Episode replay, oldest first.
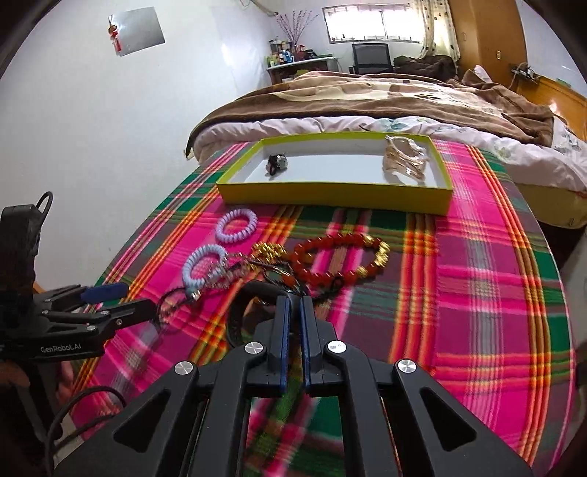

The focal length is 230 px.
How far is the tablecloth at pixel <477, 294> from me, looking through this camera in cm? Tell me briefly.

I'd estimate 14 centimeters.

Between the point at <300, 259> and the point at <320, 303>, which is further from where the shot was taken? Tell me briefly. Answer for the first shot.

Probably the point at <300, 259>.

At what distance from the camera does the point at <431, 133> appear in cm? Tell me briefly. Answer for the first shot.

It's roughly 49 centimeters from the lens.

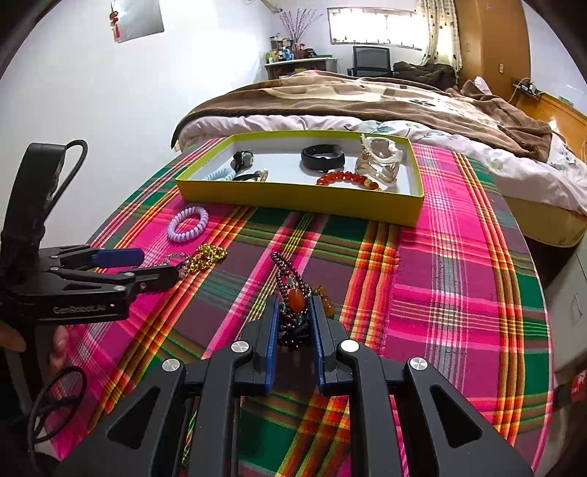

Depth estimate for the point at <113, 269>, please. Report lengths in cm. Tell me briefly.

Roughly 20 centimeters.

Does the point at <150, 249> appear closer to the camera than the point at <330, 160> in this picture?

yes

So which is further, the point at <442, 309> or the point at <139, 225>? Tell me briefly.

That would be the point at <139, 225>.

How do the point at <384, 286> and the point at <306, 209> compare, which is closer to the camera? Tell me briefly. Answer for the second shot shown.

The point at <384, 286> is closest.

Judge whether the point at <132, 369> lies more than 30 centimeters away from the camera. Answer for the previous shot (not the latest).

no

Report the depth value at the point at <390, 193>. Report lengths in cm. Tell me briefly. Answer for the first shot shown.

Approximately 20 centimeters.

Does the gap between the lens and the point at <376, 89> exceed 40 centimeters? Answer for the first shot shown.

yes

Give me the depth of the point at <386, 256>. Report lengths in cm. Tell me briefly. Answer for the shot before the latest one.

Somewhere near 18 centimeters.

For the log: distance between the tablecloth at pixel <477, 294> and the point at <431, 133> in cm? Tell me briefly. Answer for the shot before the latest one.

They're about 55 centimeters apart.

